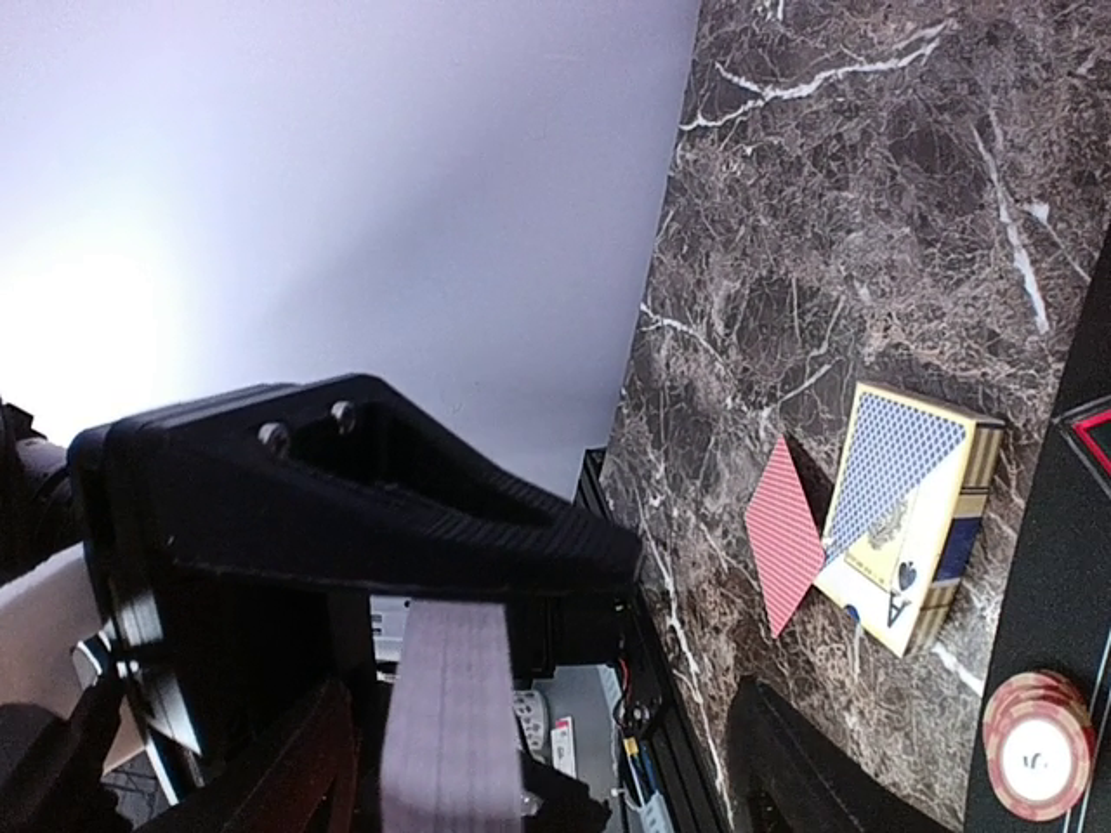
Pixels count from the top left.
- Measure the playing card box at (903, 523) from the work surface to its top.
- roughly 0.8 in
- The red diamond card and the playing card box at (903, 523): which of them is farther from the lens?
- the red diamond card
